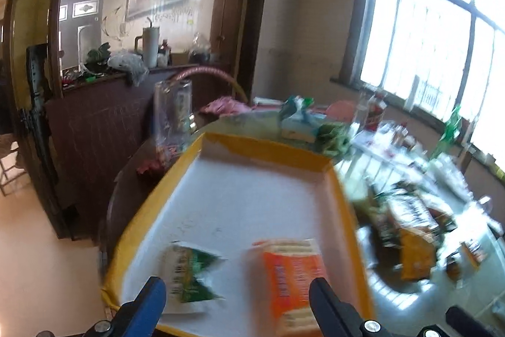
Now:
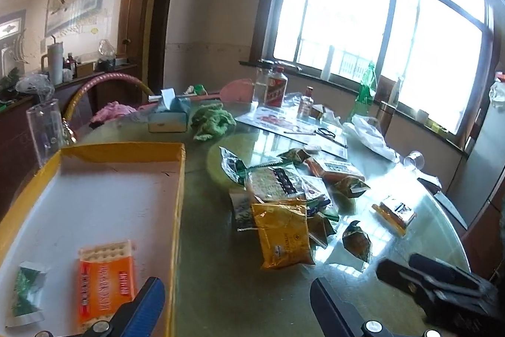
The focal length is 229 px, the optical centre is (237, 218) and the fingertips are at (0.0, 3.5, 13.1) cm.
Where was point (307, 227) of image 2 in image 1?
[433, 252]
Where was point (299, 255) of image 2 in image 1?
[426, 272]
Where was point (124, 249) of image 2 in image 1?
[311, 247]
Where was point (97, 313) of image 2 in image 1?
[297, 304]
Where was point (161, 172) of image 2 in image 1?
[307, 179]
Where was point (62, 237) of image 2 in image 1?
[225, 224]
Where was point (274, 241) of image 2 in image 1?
[414, 259]
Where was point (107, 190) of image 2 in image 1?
[260, 185]
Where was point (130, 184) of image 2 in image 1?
[281, 185]
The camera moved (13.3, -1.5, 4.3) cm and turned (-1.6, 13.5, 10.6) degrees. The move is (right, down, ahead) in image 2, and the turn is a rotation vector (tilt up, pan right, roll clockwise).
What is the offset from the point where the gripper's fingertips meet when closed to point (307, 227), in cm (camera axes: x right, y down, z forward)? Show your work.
Same point in image 1: (433, 252)
Lens distortion: too large to triangulate
Estimated depth ≈ 23.3 cm
Right of the camera ≈ 7.3 cm
Down from the camera ≈ 1.0 cm
From the fingertips = (right, down, depth) - fingertips = (7.3, 1.0, 23.3) - (0.0, 3.5, 13.1) = (7.3, -2.5, 10.2) cm
If I closed now, would that point be between the fingertips? no
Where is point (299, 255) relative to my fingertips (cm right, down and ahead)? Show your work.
Same point in image 1: (426, 272)
Lens distortion: too large to triangulate
Estimated depth ≈ 22.5 cm
Right of the camera ≈ 6.3 cm
Down from the camera ≈ 3.7 cm
From the fingertips = (right, down, depth) - fingertips = (6.3, 3.7, 22.5) - (0.0, 3.5, 13.1) = (6.3, 0.2, 9.4) cm
If I closed now, would that point be between the fingertips? no
